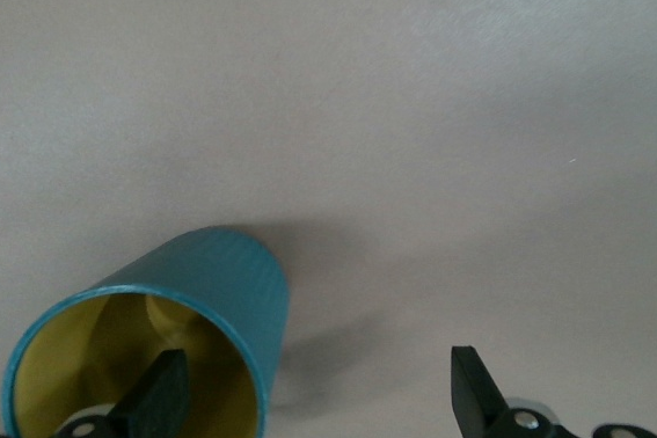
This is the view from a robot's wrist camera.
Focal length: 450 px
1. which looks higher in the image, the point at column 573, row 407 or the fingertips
the fingertips
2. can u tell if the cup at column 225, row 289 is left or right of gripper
left
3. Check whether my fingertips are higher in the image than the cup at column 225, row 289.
no
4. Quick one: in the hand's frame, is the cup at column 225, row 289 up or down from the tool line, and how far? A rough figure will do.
3 centimeters up
